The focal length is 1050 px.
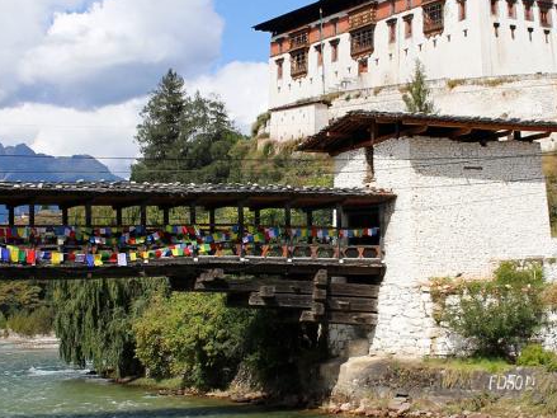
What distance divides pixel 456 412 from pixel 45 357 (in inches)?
1378

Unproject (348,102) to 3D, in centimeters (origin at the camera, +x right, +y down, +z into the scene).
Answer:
(459, -701, 6885)

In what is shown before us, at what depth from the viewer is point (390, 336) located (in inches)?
1186

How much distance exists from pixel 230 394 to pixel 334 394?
538 centimetres

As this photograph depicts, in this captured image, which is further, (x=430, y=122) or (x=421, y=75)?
(x=421, y=75)

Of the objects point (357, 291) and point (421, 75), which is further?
point (421, 75)

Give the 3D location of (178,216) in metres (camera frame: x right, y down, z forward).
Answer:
(-4.43, 0.33, 46.60)

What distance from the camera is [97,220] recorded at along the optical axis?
153 feet

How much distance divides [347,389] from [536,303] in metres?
5.80

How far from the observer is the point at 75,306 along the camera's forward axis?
40713 mm

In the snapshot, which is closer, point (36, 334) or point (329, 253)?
point (329, 253)

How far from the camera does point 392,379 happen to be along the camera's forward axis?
28.7 metres

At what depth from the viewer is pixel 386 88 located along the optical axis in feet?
218

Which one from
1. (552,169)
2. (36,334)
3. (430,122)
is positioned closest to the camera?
(430,122)

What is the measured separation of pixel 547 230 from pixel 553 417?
8.93 metres

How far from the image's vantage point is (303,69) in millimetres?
75925

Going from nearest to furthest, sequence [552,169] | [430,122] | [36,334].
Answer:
[430,122], [552,169], [36,334]

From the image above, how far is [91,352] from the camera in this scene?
4064 centimetres

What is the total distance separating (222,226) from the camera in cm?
2901

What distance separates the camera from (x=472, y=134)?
3152cm

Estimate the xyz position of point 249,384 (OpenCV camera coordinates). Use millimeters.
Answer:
(-941, 5662, 34271)

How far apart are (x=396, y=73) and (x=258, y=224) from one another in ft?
128

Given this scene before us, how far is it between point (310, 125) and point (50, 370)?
2863 centimetres
